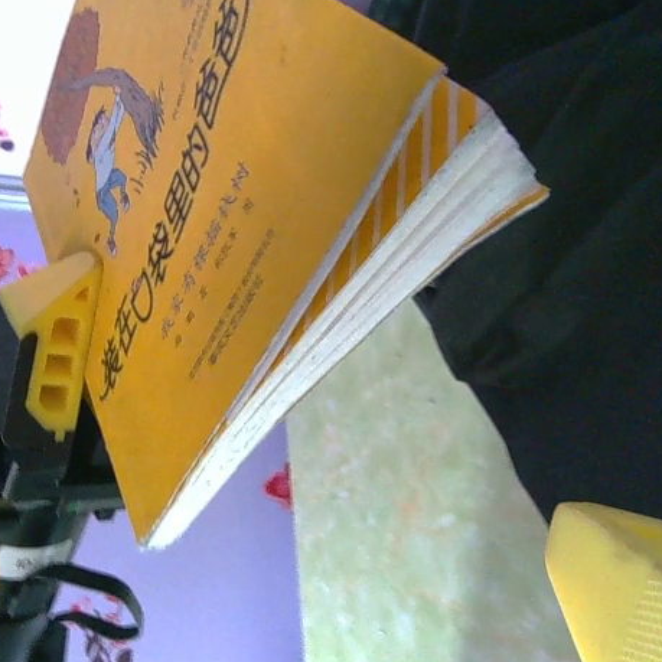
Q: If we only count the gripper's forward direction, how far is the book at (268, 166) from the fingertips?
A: 2.5 in
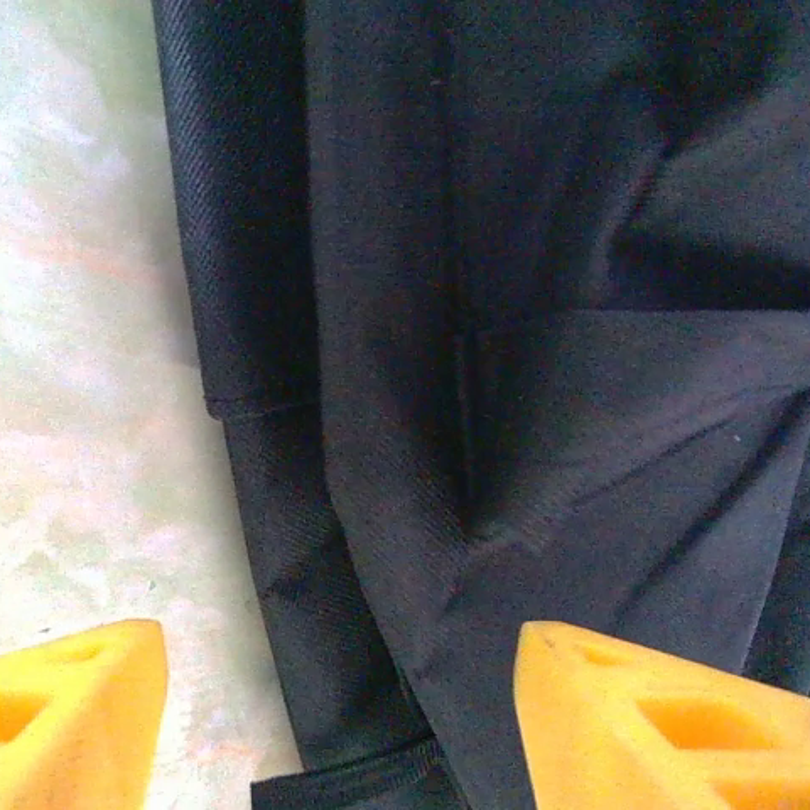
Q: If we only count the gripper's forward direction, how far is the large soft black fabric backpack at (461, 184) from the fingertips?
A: 2.1 in
